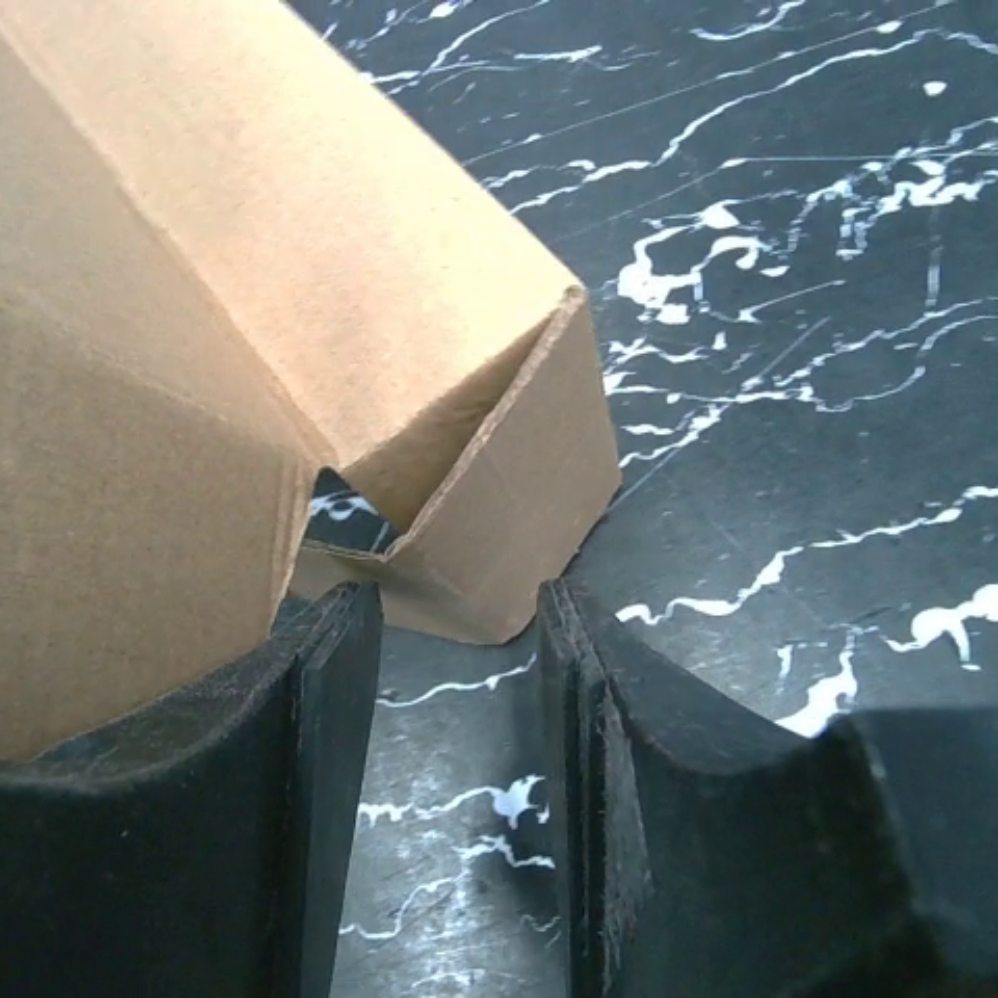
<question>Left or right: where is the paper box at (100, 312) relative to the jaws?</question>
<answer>left</answer>
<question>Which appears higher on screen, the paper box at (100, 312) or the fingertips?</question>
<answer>the paper box at (100, 312)</answer>
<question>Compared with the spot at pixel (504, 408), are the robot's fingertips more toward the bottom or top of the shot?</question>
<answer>bottom</answer>
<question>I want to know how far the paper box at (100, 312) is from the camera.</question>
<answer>10.5 cm</answer>
